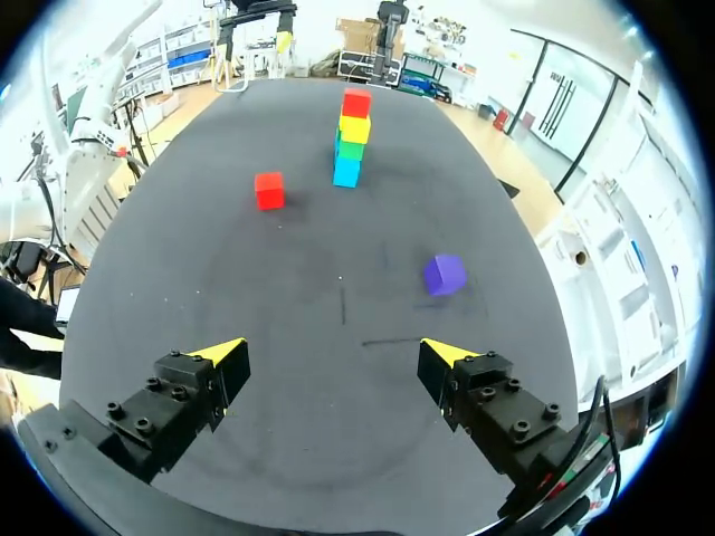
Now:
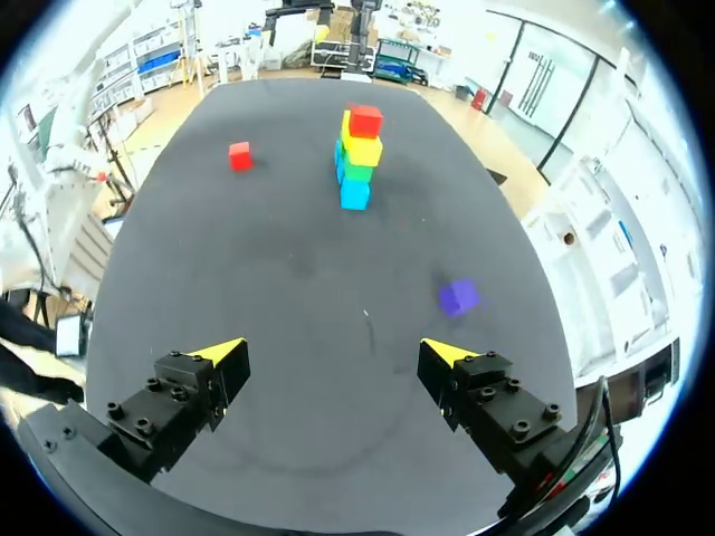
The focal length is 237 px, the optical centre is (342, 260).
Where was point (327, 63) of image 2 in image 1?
[353, 73]
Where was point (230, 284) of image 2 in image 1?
[213, 241]
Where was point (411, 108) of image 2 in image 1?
[420, 108]
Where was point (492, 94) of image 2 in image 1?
[513, 114]
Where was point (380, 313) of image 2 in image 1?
[354, 283]
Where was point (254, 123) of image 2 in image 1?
[266, 113]
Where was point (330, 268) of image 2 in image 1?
[310, 235]
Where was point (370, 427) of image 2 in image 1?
[324, 404]
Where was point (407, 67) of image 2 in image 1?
[431, 83]
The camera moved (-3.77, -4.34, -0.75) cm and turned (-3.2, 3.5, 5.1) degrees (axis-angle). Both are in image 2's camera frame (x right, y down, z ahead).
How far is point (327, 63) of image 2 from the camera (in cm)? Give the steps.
Same point in image 1: (353, 73)
Lens distortion: too large to triangulate
Estimated depth ≈ 254.1 cm
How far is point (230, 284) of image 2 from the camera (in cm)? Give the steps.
Same point in image 1: (213, 241)
Lens distortion: too large to triangulate
Estimated depth ≈ 21.9 cm
